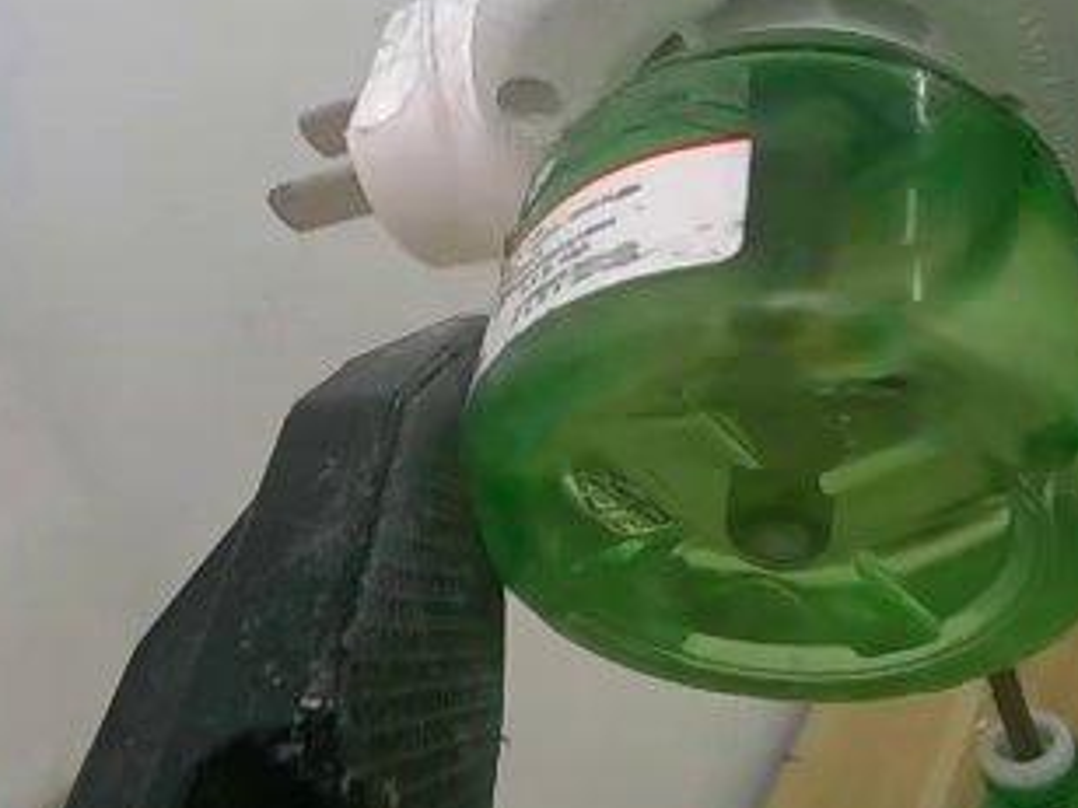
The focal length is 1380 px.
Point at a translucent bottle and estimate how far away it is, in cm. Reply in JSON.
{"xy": [796, 445], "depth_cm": 8.4}
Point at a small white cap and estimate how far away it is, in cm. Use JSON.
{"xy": [1013, 771], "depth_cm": 33.0}
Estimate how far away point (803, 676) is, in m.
0.097
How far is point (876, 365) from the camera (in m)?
0.079
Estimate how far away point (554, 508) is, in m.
0.088
